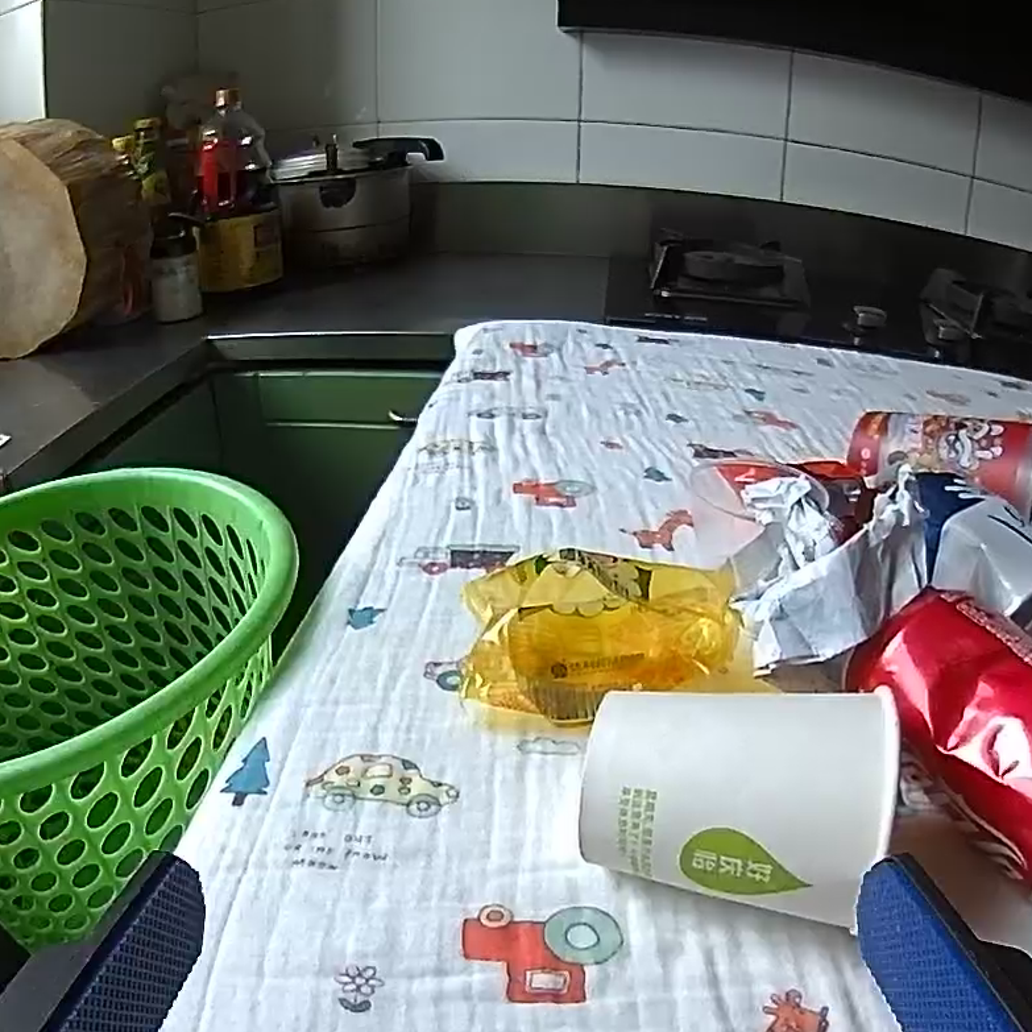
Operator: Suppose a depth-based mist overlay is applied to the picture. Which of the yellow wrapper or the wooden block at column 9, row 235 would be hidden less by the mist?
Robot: the yellow wrapper
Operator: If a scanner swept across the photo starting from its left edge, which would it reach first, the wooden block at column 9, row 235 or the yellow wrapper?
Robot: the wooden block
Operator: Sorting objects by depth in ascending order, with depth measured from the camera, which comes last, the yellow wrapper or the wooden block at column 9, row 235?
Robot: the wooden block
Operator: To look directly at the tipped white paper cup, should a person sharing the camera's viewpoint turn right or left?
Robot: right
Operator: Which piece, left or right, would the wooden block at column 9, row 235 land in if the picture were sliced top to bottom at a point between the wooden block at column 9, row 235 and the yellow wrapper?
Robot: left
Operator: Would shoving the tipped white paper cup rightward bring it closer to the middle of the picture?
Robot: no
